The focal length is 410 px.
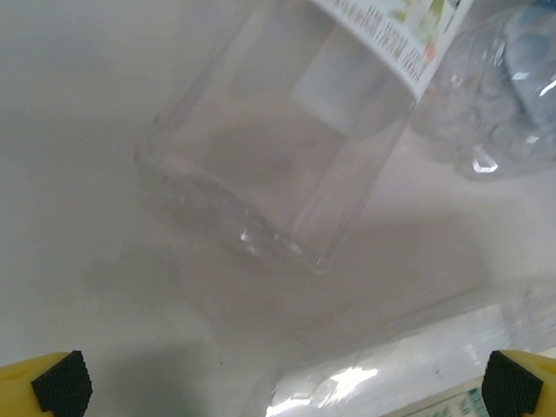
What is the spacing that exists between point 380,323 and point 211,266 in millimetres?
77

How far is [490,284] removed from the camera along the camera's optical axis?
19.4 cm

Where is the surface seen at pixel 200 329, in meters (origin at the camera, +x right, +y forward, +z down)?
(-0.029, 0.148, 0.045)

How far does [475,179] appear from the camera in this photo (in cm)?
20.0

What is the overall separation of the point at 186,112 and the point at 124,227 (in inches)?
1.97

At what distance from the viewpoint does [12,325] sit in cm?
12.9

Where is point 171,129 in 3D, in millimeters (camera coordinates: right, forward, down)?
(-41, 156, -30)

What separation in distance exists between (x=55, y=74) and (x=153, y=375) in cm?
11.3

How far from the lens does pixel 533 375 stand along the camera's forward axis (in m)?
0.075

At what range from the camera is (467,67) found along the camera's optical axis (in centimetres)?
15.5

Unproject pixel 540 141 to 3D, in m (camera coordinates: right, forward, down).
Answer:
(0.099, 0.153, -0.025)

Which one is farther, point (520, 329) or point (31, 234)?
point (520, 329)

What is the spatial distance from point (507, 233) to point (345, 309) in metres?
0.098

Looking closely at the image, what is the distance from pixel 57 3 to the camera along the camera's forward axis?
0.149 m

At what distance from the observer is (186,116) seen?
0.158 metres

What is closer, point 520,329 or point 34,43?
point 34,43

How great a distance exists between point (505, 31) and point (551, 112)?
36 millimetres

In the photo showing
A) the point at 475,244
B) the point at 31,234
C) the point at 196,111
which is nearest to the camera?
the point at 31,234

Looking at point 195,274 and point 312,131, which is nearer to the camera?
point 195,274

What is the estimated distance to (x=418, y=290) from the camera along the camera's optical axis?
180 millimetres

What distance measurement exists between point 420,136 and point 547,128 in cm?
5.3

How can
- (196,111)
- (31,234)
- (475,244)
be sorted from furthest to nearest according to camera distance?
(475,244), (196,111), (31,234)

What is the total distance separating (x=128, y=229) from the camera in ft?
0.476
